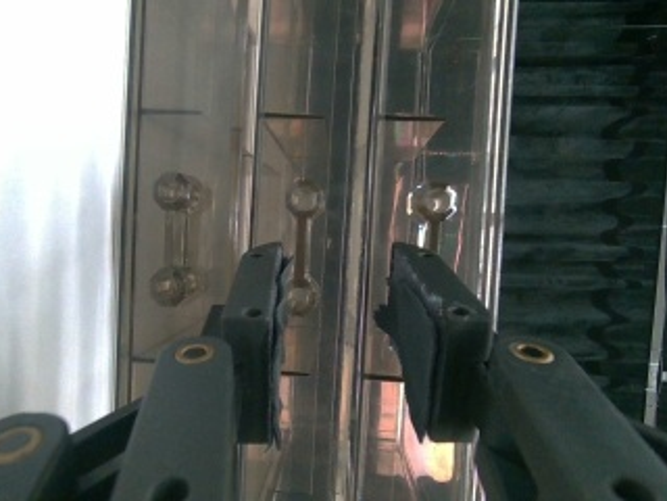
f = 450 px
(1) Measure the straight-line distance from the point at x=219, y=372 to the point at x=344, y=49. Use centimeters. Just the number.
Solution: 9.7
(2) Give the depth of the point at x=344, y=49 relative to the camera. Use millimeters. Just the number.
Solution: 123
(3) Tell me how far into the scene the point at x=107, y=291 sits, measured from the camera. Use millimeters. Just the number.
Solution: 120
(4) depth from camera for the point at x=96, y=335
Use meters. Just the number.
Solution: 0.116
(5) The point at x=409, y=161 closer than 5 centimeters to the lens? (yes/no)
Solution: No.
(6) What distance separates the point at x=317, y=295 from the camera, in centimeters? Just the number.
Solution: 10.6
